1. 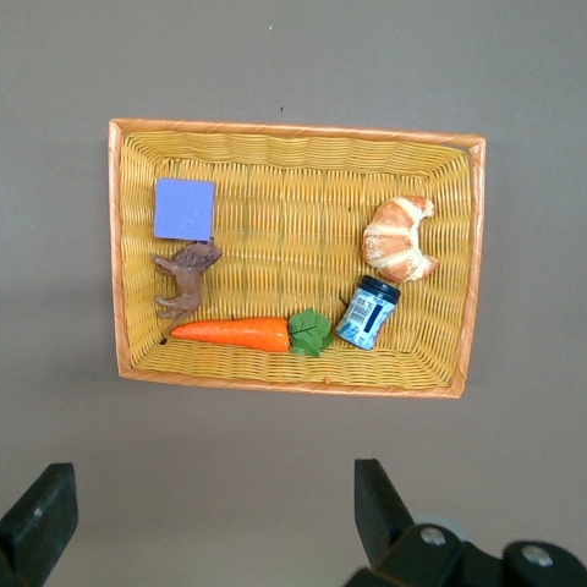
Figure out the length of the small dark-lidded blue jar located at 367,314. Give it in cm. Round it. 8 cm
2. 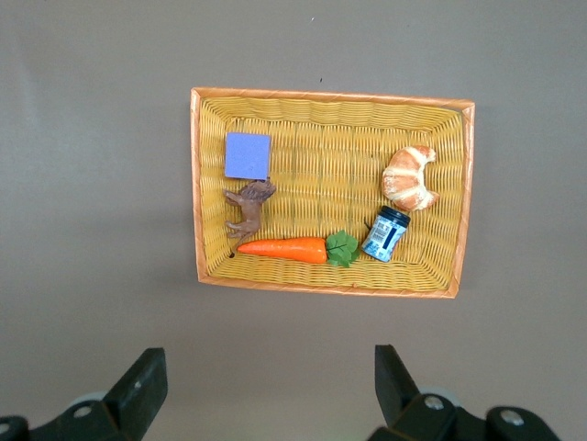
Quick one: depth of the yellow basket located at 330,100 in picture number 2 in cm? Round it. 48 cm
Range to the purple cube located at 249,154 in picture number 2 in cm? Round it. 49 cm
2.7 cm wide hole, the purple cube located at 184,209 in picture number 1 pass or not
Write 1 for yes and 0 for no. 0
